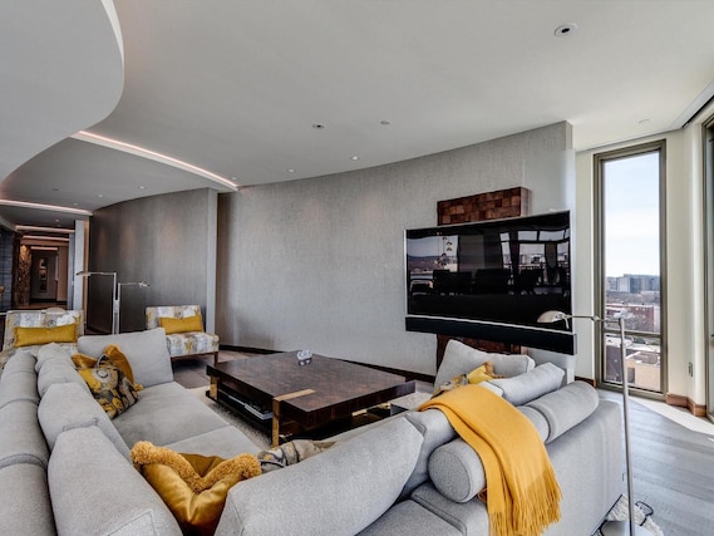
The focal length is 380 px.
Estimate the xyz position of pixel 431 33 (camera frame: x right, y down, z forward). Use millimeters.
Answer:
(453, -1437, 2351)

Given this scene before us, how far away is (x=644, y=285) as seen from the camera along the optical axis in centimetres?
415

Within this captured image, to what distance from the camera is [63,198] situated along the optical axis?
7263mm

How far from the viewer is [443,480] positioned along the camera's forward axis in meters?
1.24

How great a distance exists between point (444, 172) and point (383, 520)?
401 cm

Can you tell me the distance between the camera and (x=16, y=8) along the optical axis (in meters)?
1.63

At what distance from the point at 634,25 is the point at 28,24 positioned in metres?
3.20

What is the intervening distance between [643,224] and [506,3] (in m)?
3.22

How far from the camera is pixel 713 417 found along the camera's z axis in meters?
3.45

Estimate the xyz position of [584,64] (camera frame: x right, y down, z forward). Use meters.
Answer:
(1.58, -1.42, 2.69)

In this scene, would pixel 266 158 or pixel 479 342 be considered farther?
pixel 266 158

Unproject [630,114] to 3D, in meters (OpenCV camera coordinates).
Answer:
(2.48, -1.39, 3.51)

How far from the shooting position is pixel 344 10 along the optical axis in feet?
7.04

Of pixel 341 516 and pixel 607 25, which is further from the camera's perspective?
pixel 607 25

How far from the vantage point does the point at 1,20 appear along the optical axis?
1.70 m

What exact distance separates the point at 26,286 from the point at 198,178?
13.2 meters

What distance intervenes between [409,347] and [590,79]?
3258mm

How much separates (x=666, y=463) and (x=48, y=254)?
771 inches

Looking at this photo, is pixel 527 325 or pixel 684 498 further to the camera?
pixel 527 325

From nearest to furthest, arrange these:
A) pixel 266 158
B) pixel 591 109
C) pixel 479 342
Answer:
1. pixel 591 109
2. pixel 479 342
3. pixel 266 158

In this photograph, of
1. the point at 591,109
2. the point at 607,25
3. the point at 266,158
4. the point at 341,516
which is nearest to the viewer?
the point at 341,516

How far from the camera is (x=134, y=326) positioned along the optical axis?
6.96m

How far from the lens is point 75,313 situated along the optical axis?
4.62 metres
